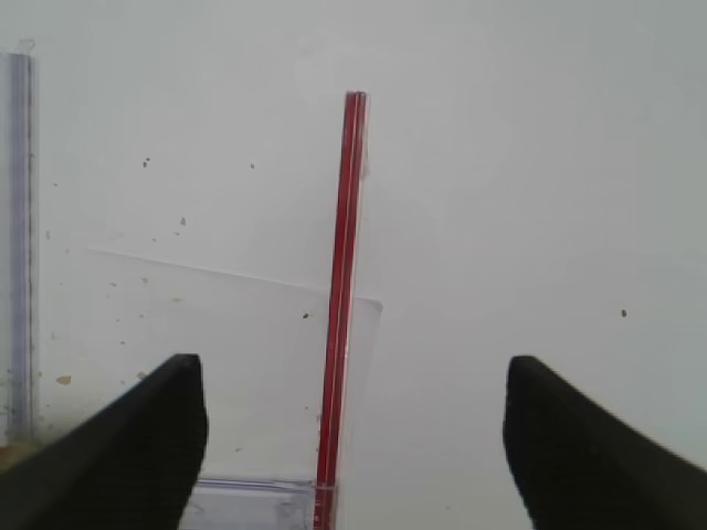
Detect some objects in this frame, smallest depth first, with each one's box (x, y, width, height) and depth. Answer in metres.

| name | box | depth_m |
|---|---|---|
| clear plastic strip | [6, 54, 27, 385] | 0.265 |
| red plastic strip | [313, 93, 54, 437] | 0.276 |

